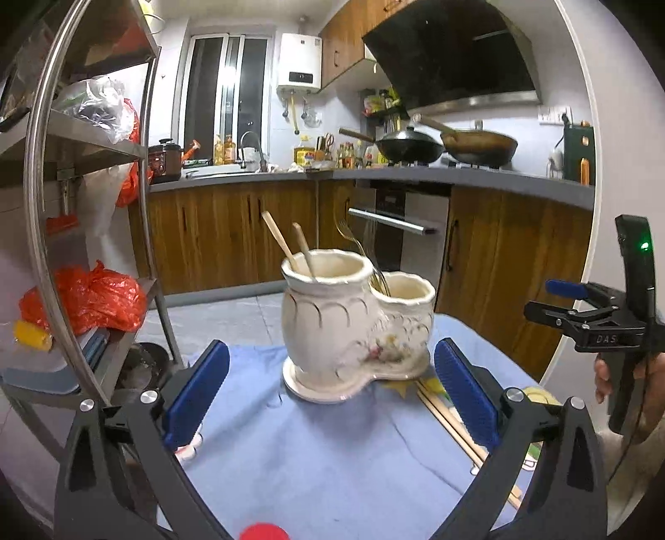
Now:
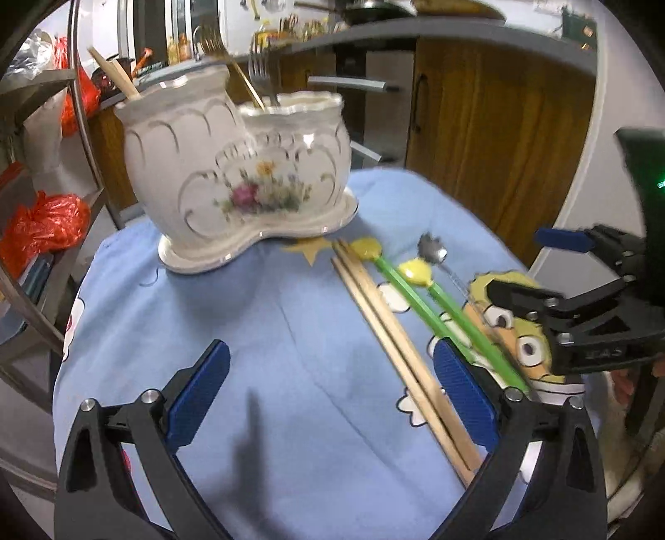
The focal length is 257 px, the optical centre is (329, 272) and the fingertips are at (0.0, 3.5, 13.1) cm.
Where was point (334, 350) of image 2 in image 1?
[432, 448]
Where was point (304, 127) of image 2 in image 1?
[417, 312]
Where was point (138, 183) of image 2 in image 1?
[306, 339]
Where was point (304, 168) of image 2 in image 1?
[413, 339]
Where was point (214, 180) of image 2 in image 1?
[364, 346]
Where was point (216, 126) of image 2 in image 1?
[370, 310]
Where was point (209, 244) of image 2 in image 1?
[341, 383]
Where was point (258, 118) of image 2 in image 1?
[390, 304]
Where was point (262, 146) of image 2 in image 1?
[392, 324]
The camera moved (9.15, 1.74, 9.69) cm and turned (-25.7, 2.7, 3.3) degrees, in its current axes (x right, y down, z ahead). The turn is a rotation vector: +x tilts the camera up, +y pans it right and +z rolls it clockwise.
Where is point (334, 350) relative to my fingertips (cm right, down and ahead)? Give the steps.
Match in image 1: (432, 448)
Lens distortion: too large to triangulate
Depth by eye ≈ 14.8 cm
Right of the camera = (x - centre x) · depth / focal length = (334 - 329) · 14.8 / 257 = 0.3 cm
Down from the camera = (y - centre y) · depth / focal length = (350 - 272) · 14.8 / 257 = 4.5 cm
Offset = (right, down, depth) - fingertips = (0.3, 4.5, 14.8) - (0.0, 3.5, 13.1) = (0.3, 1.0, 1.7) cm
Between the fingers? maybe
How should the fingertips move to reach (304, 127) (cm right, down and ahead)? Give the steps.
Match in image 1: (417, 312)
Lens distortion: too large to triangulate
Depth by eye ≈ 14.4 cm
Right of the camera ≈ -1.6 cm
Down from the camera ≈ -9.2 cm
Offset = (right, down, depth) - fingertips = (-1.6, -9.2, 14.4) - (0.0, 3.5, 13.1) = (-1.6, -12.7, 1.3) cm
Between the fingers? no
